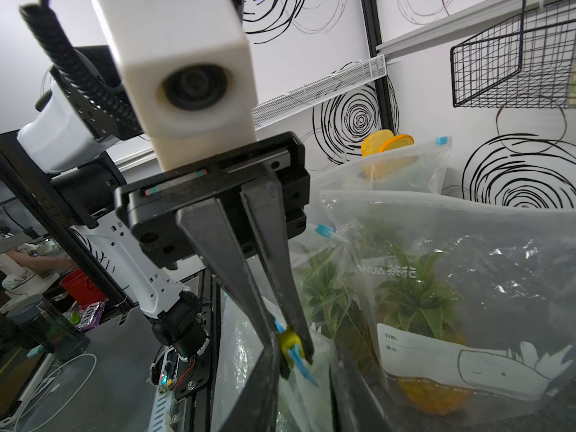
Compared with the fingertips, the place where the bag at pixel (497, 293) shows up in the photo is higher.
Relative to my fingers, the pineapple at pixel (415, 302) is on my right.
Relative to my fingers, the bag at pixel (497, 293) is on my right.
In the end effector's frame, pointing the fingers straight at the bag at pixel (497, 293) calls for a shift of 0.162 m right and 0.059 m down.
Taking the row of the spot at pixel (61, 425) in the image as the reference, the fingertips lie above it.
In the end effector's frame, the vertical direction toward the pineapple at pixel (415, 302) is down.
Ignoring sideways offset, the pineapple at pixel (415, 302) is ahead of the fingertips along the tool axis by 0.124 m.
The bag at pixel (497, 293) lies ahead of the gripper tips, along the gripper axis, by 0.094 m.
